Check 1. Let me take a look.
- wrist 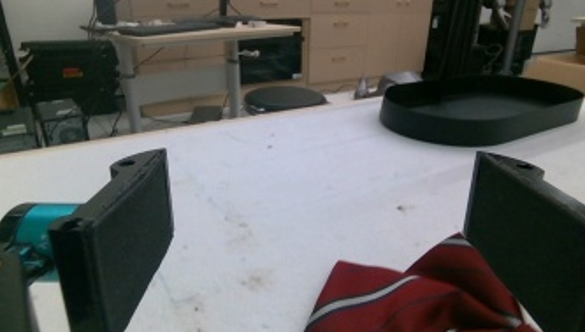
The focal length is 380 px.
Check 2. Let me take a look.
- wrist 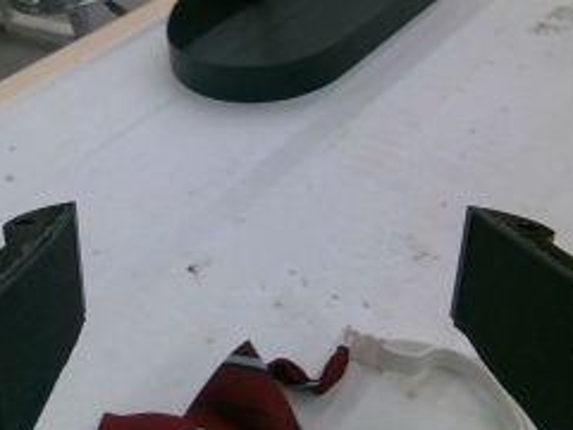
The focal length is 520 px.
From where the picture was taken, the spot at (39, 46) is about 1.78 metres away.
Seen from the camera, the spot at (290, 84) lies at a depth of 0.36 metres.
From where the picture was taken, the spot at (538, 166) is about 0.32 metres away.
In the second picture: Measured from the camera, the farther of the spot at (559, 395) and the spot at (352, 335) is the spot at (352, 335).
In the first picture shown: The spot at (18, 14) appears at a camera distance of 2.43 metres.
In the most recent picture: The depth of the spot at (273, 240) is 0.28 metres.
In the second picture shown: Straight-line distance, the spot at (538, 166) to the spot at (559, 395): 0.26 metres.
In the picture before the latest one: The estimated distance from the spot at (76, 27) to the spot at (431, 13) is 2.91 metres.
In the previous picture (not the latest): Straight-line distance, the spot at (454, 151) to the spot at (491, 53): 3.68 metres.
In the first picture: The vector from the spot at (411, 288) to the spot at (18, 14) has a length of 3.11 metres.
